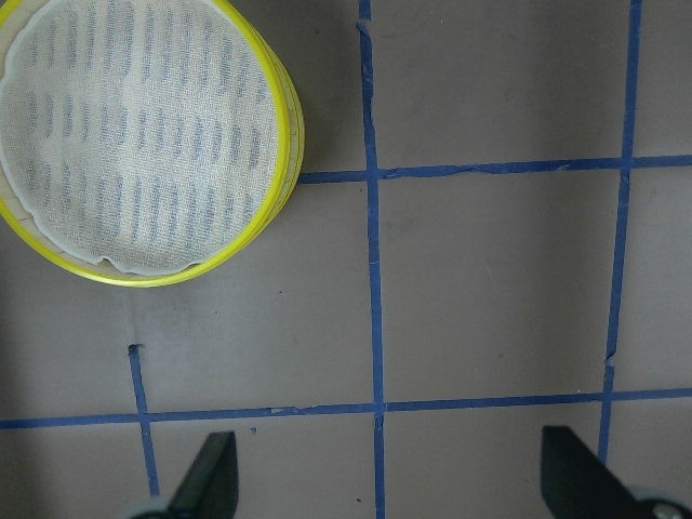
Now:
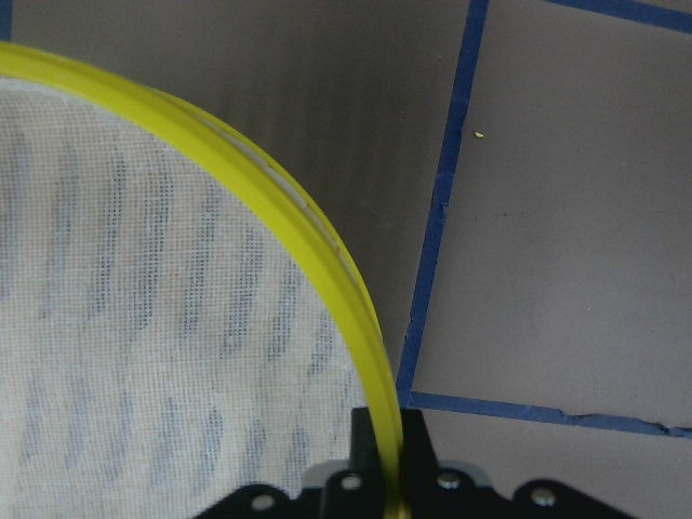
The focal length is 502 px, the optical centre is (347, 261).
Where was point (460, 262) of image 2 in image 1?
[653, 62]
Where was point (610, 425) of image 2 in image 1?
out of view
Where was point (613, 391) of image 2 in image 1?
out of view
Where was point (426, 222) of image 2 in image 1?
[628, 39]
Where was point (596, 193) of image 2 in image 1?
out of view
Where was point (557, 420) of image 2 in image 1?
out of view
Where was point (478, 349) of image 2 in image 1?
[673, 120]
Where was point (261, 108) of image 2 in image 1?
out of view
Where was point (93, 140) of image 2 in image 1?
out of view
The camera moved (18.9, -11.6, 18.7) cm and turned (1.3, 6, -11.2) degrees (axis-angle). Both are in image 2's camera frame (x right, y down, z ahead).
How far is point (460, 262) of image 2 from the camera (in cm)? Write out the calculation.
Same point in image 1: (653, 62)
Lens distortion: small
With the camera's turn undone = (653, 62) rotated by (-1.3, -6, 11.2) degrees = (612, 140)
Shift in x = 612 - 460 = 152 px
Pixels from centre = 612 - 347 = 265 px
Depth = (focal length * move right - pixels from centre * move ahead) / shift = (502 * 18.9 - 265 * 18.7) / 152 = (9487.8 - 4955.5) / 152 = 4532.3 / 152 = 29.8 cm
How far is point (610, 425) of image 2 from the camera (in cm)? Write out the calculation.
Same point in image 1: out of view, so can't triangulate
Depth ≈ 32.0 cm
